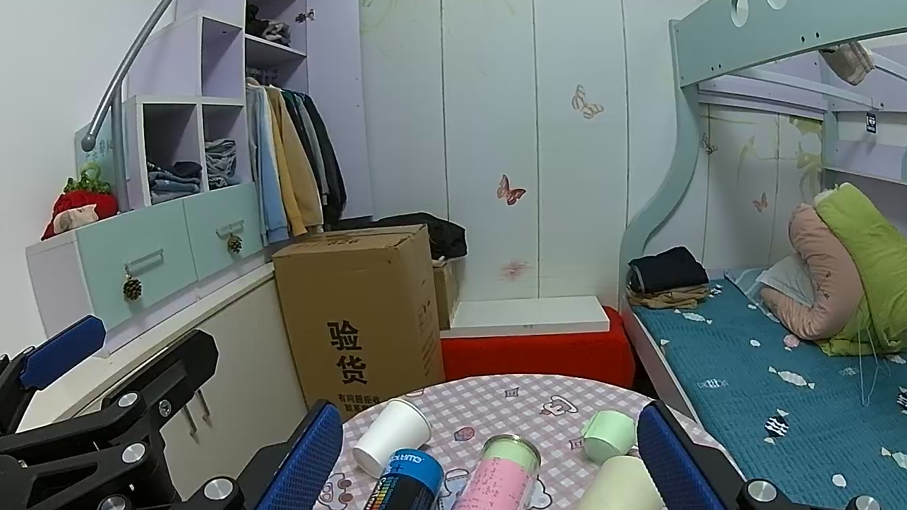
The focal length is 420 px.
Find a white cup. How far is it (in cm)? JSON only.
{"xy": [402, 425], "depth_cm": 48.3}
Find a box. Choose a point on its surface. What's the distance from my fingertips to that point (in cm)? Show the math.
Where the fingertips would meet: at (489, 407), depth ≈ 12.9 cm
Box: at (447, 276), depth ≈ 166.2 cm
Ahead = object depth − fingertip depth = 166.2 − 12.9 = 153.3 cm
Right of the fingertips ≈ -15.7 cm
Down from the fingertips ≈ -10.1 cm
Distance = √(ahead² + right² + down²) = √(153.3² + (-15.7)² + (-10.1)²) = 154.4 cm
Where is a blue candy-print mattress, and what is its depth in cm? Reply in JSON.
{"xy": [785, 407], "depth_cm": 89.3}
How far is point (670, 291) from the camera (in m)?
1.574
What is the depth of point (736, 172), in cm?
164.3
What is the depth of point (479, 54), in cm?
158.6
